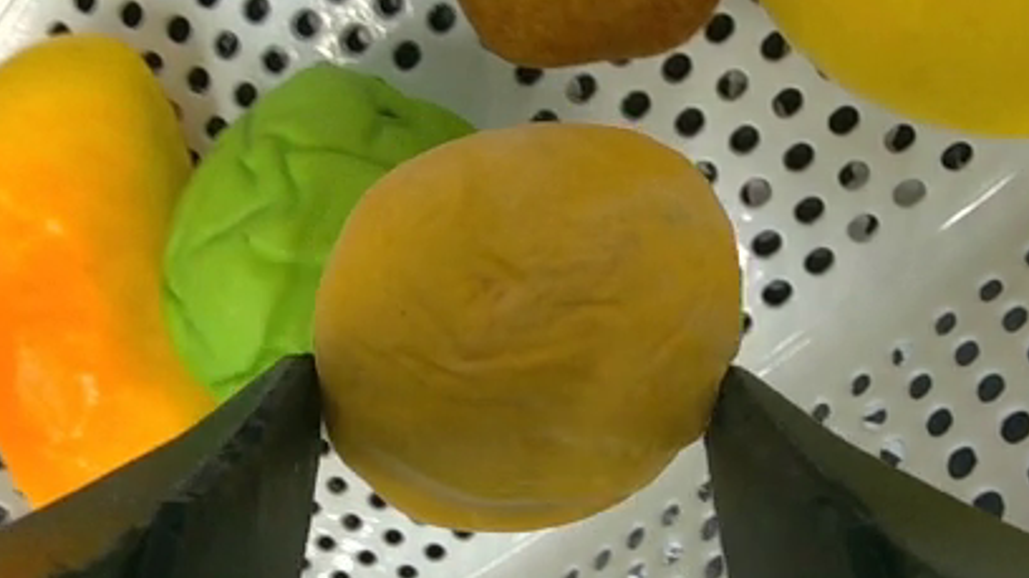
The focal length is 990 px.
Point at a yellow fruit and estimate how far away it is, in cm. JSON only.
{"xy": [530, 299], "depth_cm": 12.3}
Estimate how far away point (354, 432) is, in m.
0.134
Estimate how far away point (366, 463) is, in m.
0.136
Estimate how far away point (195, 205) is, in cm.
17.9
